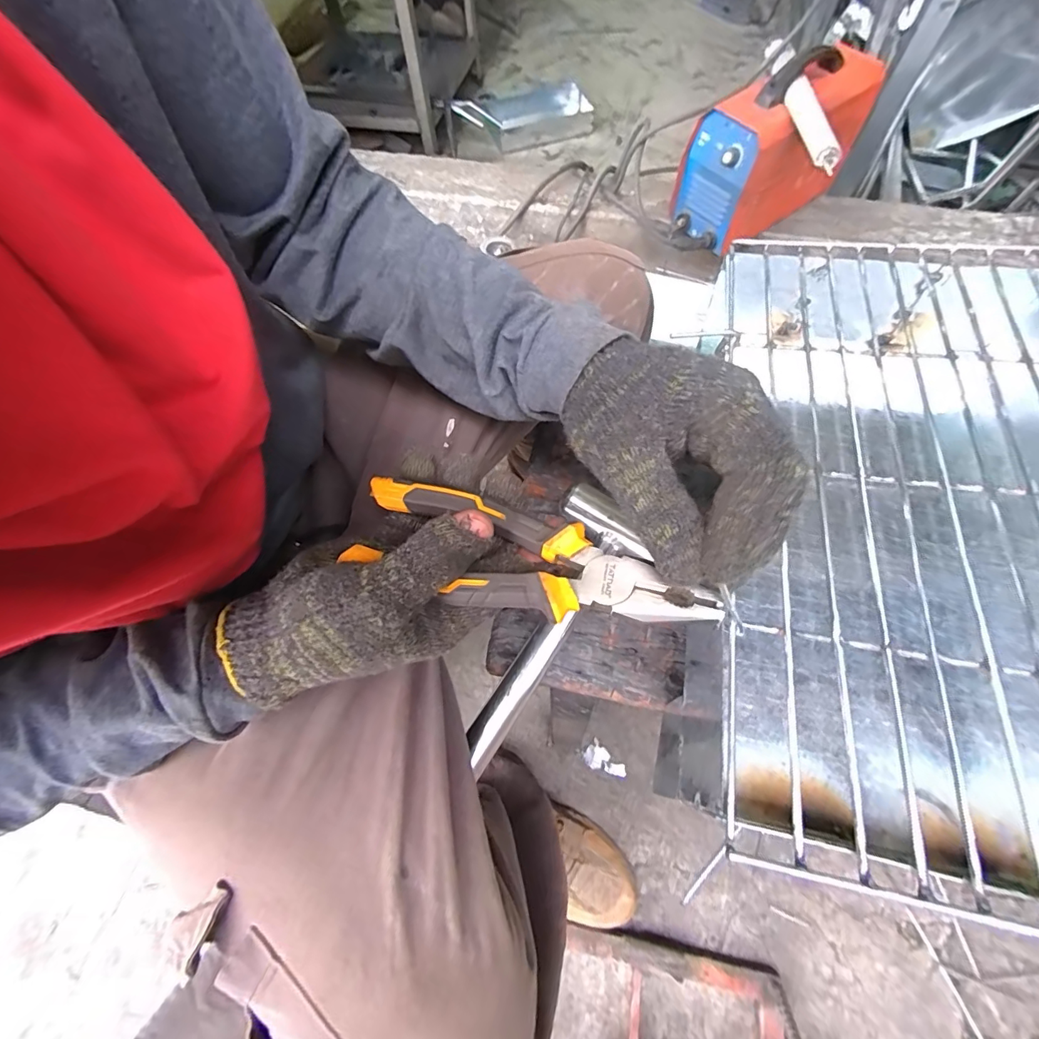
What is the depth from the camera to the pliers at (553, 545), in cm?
24.0
